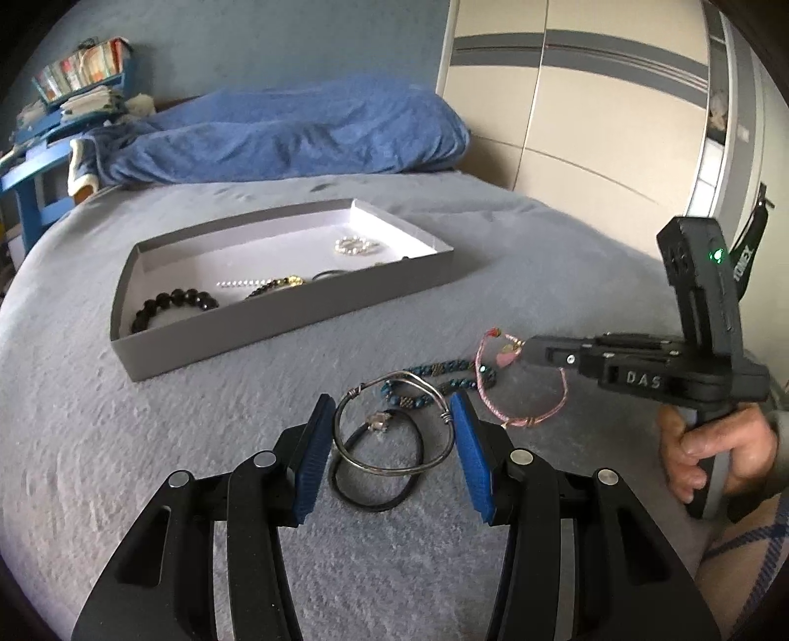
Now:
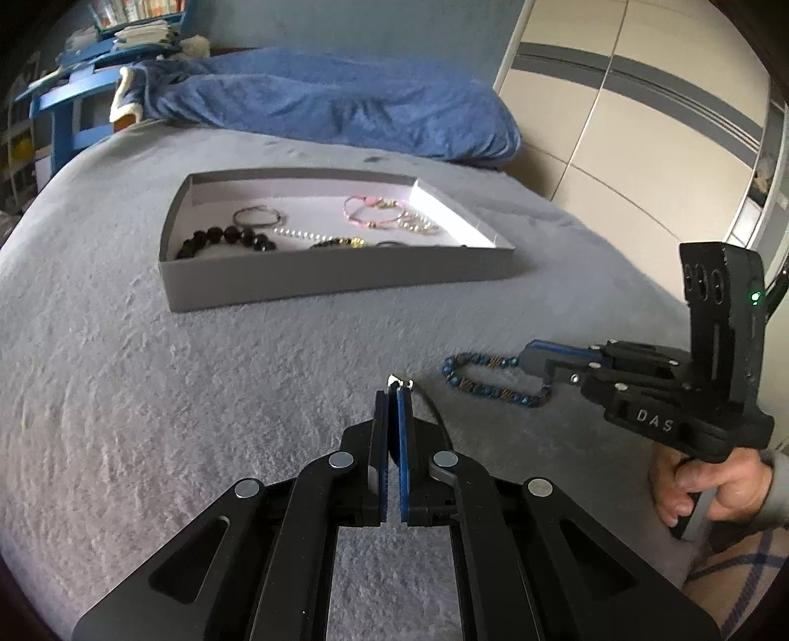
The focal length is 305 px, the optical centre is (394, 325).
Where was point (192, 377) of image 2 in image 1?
[152, 434]
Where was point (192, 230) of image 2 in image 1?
[143, 299]
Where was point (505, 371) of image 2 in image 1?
[451, 376]
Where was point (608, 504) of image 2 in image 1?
hidden
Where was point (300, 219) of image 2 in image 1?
[244, 266]
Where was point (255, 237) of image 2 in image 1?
[198, 296]
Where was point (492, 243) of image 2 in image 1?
[432, 249]
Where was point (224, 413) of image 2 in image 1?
[179, 463]
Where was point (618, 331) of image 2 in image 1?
[588, 309]
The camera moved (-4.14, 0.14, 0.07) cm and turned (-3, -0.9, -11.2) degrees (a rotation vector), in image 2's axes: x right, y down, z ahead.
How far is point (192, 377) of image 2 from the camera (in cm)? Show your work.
Same point in image 1: (152, 434)
Lens distortion: too large to triangulate
Depth by eye ≈ 12.6 cm
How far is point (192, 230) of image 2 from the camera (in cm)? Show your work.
Same point in image 1: (143, 299)
Lens distortion: too large to triangulate
Depth by eye ≈ 21.6 cm
